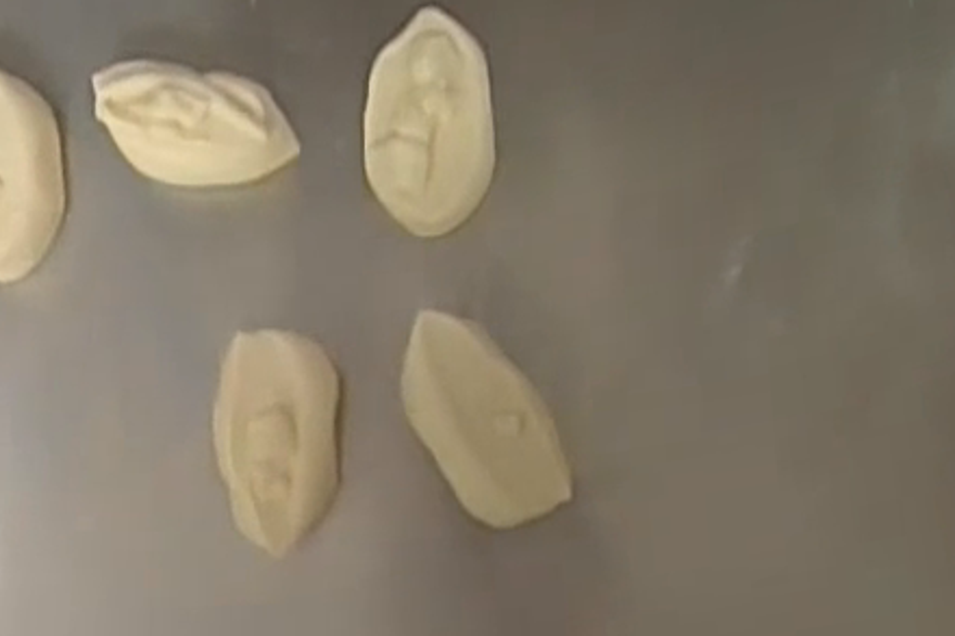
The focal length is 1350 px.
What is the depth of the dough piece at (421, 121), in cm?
47.5
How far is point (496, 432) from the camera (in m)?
0.449
